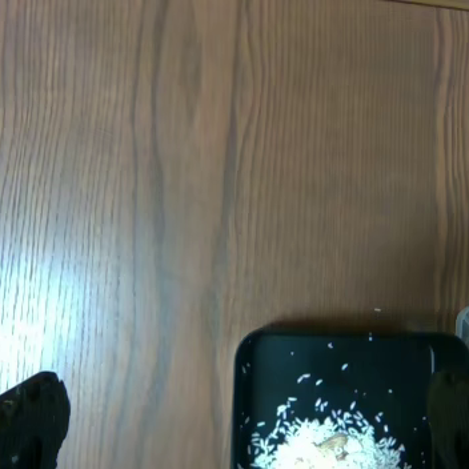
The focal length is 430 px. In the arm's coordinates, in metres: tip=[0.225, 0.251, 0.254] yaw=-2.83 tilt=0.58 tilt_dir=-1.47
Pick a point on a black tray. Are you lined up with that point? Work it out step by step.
Black tray: at (393, 361)
Where the gripper would land: (197, 316)
Error right in the picture ≈ 0.168 m
Error up in the picture ≈ -0.037 m
Picture right, in the arm's axes = (cos(yaw), sin(yaw)) = (cos(-2.83), sin(-2.83)) = (-0.952, -0.307)
Picture up, in the arm's axes = (-sin(yaw), cos(yaw)) = (0.307, -0.952)
Move = error right × picture right + error up × picture up = 0.168 × (-0.952, -0.307) + (-0.037) × (0.307, -0.952) = (-0.171, -0.016) m
Target = tip + move = (0.225, 0.251) + (-0.171, -0.016) = (0.054, 0.235) m
Length of the move = √((-0.171)² + (-0.016)²) = 0.172 m
Lined up (within 0.02 m)? 0.172 ≥ 0.02, so no
